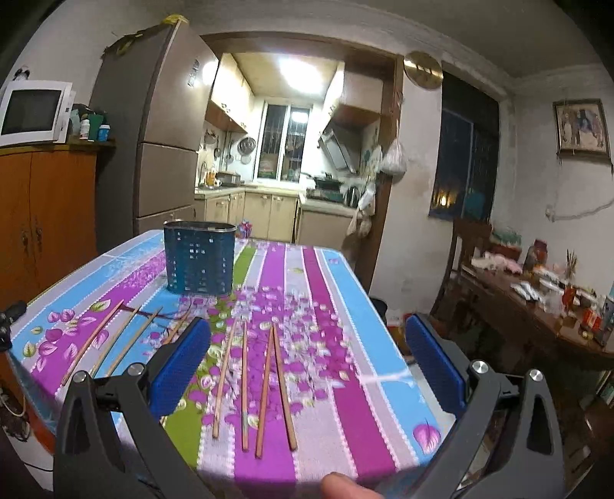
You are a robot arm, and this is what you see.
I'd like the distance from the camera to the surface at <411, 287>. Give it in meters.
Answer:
About 1.800 m.
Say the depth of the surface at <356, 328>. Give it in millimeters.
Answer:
About 429 mm.
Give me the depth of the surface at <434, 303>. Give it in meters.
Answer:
About 1.843 m.
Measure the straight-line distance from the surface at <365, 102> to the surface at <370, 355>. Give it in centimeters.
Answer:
About 192.7 cm.
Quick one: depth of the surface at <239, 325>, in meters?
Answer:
About 0.384 m.
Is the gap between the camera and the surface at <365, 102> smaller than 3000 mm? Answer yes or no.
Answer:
Yes.
